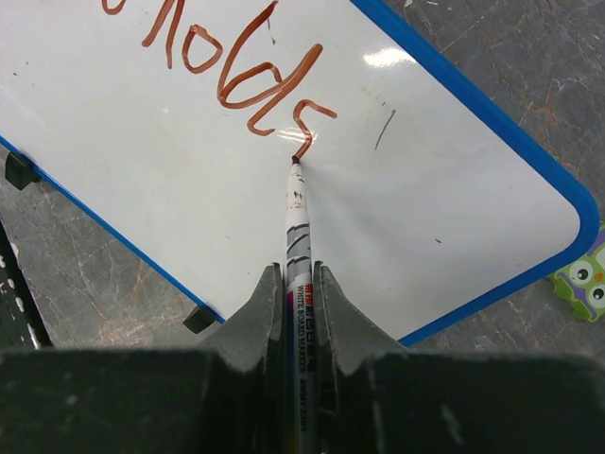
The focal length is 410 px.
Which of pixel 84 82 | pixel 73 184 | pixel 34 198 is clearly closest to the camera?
pixel 84 82

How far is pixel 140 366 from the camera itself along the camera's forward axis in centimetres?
3.3

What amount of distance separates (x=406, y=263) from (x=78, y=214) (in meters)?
0.238

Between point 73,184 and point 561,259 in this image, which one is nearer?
point 561,259

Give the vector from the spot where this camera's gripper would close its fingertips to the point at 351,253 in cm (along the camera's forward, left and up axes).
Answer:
(3.9, -2.3, 0.5)

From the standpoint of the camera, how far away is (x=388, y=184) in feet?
0.528

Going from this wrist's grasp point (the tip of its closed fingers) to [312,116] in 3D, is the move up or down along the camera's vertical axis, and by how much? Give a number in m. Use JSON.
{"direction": "up", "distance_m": 0.060}

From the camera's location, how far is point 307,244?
0.142m

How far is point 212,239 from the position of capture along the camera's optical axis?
0.751 feet

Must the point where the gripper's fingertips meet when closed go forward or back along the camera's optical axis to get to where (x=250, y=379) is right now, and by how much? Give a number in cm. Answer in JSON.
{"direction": "back", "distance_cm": 10.8}

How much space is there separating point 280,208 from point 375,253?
49 mm

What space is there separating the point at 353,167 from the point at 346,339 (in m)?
0.097

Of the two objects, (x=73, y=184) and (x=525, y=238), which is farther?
(x=73, y=184)

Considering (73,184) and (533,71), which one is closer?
(73,184)

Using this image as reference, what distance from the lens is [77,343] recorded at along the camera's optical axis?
30.0cm

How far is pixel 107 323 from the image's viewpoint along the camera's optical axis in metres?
0.300

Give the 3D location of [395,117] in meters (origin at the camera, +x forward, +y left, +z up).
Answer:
(0.146, -0.033, 0.039)

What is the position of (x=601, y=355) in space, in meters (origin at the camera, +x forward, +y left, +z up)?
(0.313, -0.233, -0.100)

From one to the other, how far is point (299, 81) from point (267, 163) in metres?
0.041

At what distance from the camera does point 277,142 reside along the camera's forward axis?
0.571 feet

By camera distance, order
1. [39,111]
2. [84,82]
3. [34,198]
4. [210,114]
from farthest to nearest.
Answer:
[34,198], [39,111], [84,82], [210,114]

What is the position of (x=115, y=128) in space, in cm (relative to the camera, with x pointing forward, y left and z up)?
(21.4, 9.8, 5.2)

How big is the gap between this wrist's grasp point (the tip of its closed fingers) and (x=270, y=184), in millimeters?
56

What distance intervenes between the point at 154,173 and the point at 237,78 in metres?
0.082

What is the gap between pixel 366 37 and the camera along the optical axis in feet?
0.447

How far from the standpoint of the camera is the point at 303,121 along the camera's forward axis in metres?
0.163

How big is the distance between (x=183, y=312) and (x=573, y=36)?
0.351 meters
